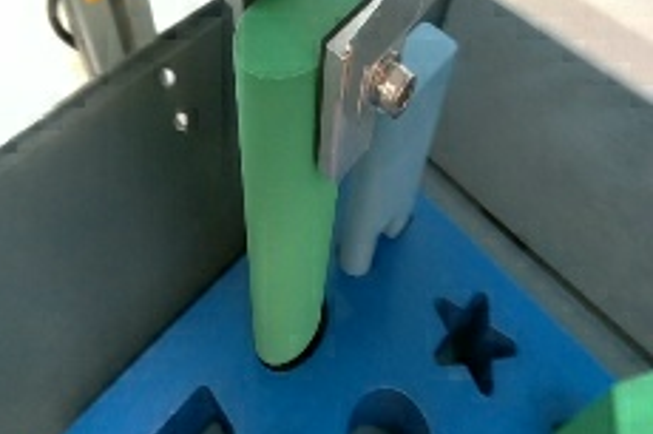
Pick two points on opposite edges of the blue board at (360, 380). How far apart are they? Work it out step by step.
Real size ≈ 25.7 cm
Endpoints: (117, 380), (608, 380)
Size in pixels = 608 - 117 = 491 px
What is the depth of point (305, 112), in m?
0.12
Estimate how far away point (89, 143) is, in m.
0.20
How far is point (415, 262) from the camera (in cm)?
26.3
